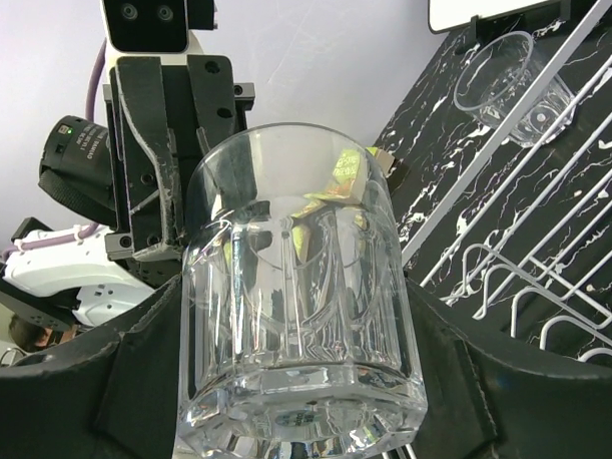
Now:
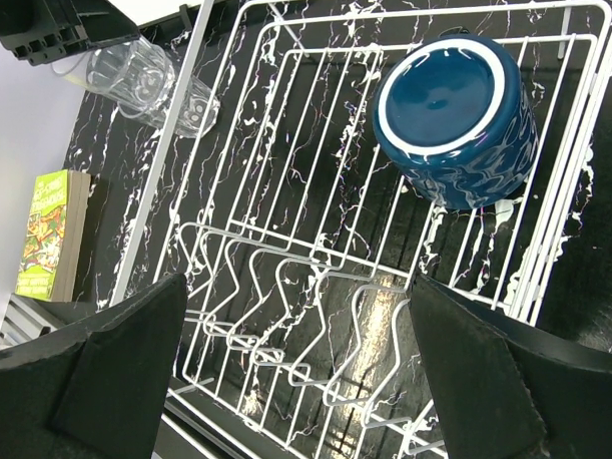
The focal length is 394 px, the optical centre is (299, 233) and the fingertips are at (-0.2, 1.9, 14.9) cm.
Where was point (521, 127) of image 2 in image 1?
out of view
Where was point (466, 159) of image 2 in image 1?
out of view
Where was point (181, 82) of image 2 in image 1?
[540, 81]
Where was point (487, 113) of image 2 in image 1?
out of view
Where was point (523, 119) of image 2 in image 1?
out of view
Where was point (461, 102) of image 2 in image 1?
out of view
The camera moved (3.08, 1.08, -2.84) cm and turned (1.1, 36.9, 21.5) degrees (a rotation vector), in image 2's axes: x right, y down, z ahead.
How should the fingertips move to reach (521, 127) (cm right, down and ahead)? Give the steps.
Same point in image 1: out of view, so can't triangulate
Estimated depth ≈ 21.6 cm
Right of the camera ≈ 12.3 cm
Down from the camera ≈ -5.9 cm
From the fingertips = (right, down, depth) - fingertips = (12.3, -5.9, 21.6) - (-0.2, 1.9, 14.9) = (12.5, -7.8, 6.7) cm
Would the fingertips close on that exact spot? no
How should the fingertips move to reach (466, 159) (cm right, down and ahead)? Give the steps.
Same point in image 1: out of view, so can't triangulate
Estimated depth ≈ 21.2 cm
Right of the camera = (x - centre x) * depth / focal length = (466 - 299) * 21.2 / 394 = 9.0 cm
Down from the camera = (y - centre y) * depth / focal length = (159 - 233) * 21.2 / 394 = -4.0 cm
From the fingertips = (right, down, depth) - fingertips = (9.0, -4.0, 21.2) - (-0.2, 1.9, 14.9) = (9.2, -5.9, 6.3) cm
Would the fingertips close on that exact spot? no
